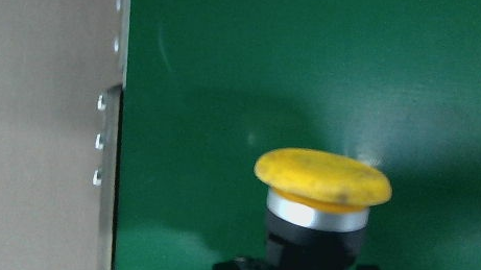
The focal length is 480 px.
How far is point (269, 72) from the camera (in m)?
0.178
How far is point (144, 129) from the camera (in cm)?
17.7
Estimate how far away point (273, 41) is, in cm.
17.6
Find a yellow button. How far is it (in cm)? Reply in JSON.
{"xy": [321, 180], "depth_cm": 14.2}
